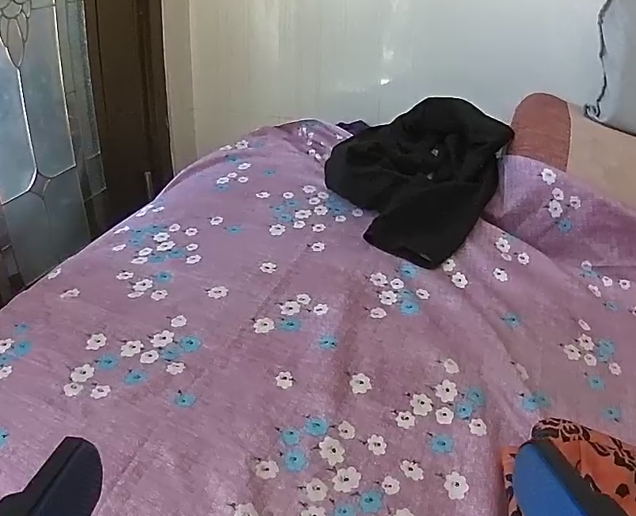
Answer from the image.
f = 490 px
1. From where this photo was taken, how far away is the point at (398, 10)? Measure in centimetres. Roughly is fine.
~96 cm.
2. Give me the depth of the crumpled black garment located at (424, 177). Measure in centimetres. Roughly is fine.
~73 cm.
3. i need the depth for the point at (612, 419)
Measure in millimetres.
~437 mm.
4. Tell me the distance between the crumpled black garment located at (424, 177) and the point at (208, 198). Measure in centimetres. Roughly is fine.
~35 cm.
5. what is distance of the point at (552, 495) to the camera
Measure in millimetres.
~86 mm.
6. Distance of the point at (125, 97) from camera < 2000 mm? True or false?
True.
